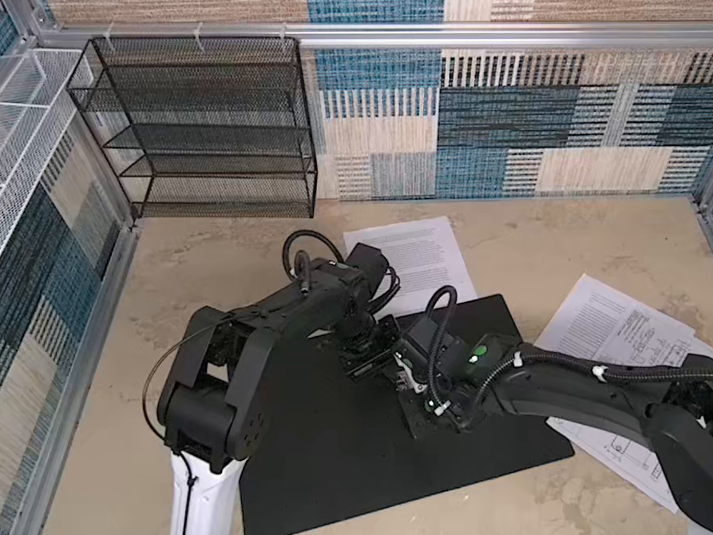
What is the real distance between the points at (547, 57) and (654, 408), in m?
0.710
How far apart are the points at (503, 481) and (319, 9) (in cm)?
77.0
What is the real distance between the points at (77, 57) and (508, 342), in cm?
75.8
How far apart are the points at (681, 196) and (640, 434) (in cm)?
88.5
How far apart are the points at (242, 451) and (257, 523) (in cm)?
34.0
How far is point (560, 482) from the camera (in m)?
0.876
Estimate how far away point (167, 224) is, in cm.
123.5
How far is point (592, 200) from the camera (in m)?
1.248
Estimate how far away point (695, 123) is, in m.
1.144
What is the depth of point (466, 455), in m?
0.904
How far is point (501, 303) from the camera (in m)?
1.069
